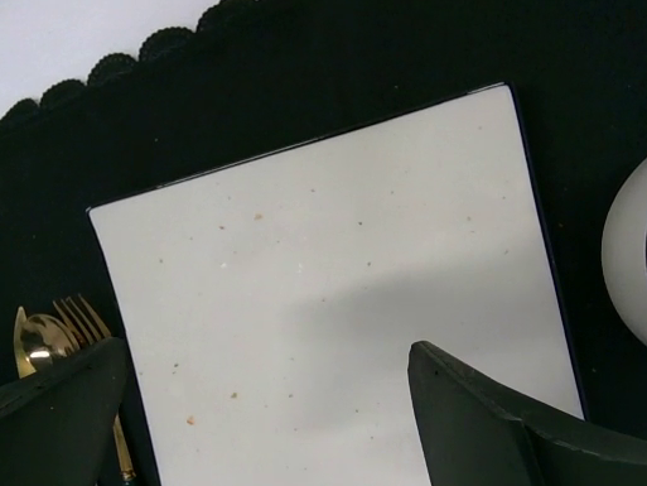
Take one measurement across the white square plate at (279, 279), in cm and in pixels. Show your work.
Physical span ≈ 20.9 cm
Edge pixels: (145, 406), (558, 305)
Span in the image = sqrt((558 - 145)^2 + (406 - 305)^2) = 425 px
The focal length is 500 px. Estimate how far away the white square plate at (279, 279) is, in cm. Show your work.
Depth = focal length * physical span / span in the image = 500 * 20.9 / 425 = 24.6 cm
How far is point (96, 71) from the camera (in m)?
0.283
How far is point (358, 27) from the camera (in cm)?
24.1
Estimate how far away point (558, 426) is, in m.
0.083
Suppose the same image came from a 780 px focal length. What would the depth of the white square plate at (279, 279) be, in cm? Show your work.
Depth = focal length * physical span / span in the image = 780 * 20.9 / 425 = 38.4 cm
